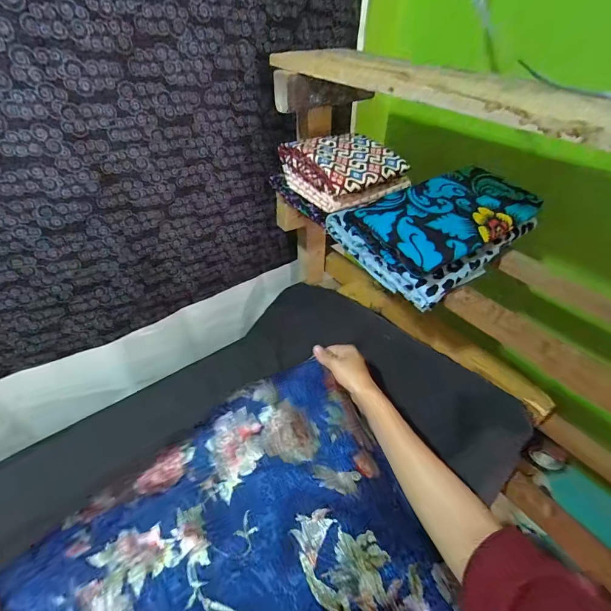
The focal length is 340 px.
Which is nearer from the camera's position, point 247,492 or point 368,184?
point 247,492

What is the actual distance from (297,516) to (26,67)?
2.016 feet

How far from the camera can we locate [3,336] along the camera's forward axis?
587 mm

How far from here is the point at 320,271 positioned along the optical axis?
0.86m

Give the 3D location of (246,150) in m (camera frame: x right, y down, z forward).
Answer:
(-0.115, -0.301, 0.667)

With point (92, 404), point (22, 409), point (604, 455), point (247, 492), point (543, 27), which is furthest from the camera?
point (92, 404)

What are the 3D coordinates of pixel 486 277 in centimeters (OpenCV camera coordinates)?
(30.4, -4.6, 57.8)

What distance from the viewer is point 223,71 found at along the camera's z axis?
564mm

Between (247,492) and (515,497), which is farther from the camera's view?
(515,497)

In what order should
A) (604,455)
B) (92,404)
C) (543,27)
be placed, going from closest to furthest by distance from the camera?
1. (543,27)
2. (604,455)
3. (92,404)

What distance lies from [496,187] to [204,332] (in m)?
0.68

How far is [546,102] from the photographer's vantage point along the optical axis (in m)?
0.36

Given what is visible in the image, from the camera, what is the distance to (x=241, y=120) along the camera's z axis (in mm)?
628

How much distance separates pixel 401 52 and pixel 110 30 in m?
0.56

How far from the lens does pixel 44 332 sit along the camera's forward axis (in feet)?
2.03

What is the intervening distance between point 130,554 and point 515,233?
0.62 meters

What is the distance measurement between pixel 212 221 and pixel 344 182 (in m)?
0.31

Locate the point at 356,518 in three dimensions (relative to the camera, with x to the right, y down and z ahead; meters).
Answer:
(0.055, 0.231, 0.373)

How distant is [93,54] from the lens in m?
0.46

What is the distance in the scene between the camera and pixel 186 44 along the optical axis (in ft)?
1.69

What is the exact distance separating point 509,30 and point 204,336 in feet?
2.67

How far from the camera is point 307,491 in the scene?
38.1cm

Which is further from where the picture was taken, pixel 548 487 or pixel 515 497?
pixel 548 487
